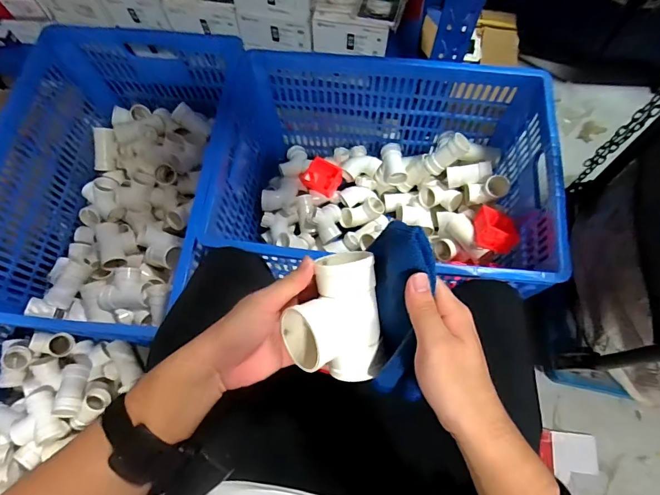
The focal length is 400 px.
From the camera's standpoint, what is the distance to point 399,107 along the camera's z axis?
3.129 feet

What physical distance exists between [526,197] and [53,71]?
3.518 ft

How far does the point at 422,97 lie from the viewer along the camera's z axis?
91.0cm

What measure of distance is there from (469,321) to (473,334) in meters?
0.012

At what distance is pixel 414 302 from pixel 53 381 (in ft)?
3.278

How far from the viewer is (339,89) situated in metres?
0.909

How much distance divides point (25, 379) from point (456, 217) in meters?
1.082

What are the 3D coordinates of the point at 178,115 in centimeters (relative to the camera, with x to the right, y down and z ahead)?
(-39.4, -34.3, 103.5)

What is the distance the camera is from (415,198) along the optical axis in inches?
41.74

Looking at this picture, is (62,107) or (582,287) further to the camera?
(62,107)

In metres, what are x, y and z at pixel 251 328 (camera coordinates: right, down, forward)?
(-0.065, 0.068, 0.334)

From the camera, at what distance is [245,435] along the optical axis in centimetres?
38.3

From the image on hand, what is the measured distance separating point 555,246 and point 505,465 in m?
0.548

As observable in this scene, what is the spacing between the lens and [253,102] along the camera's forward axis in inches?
35.25

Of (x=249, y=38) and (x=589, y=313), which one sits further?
(x=249, y=38)

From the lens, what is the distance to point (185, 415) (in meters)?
0.322

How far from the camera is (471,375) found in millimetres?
277

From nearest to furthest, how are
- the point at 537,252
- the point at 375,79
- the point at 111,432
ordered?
the point at 111,432
the point at 537,252
the point at 375,79

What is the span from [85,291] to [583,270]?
1.084 m

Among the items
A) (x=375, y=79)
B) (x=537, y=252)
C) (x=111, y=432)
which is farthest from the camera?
(x=375, y=79)

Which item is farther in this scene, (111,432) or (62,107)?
(62,107)

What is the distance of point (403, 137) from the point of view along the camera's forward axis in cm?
104.9

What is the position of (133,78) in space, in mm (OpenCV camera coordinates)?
(-508, -436, 1030)
